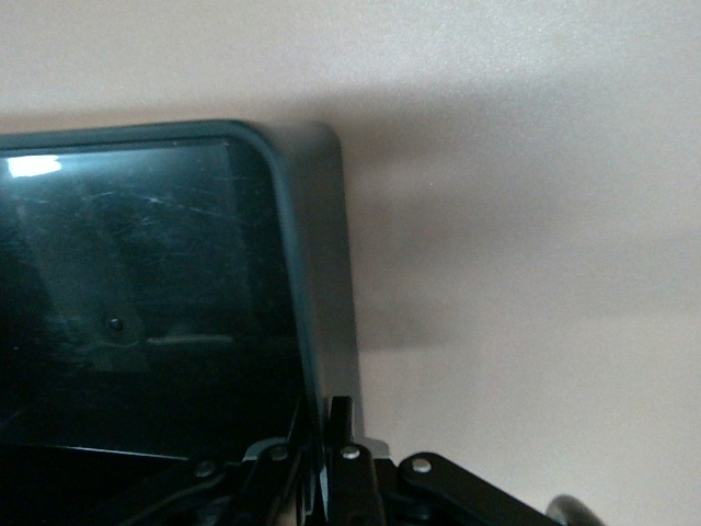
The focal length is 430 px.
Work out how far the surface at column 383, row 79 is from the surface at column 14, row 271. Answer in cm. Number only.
22.1

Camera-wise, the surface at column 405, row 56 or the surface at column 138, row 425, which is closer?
surface at column 405, row 56

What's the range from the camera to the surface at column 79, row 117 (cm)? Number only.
21.8

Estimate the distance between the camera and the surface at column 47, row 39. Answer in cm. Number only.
20.6

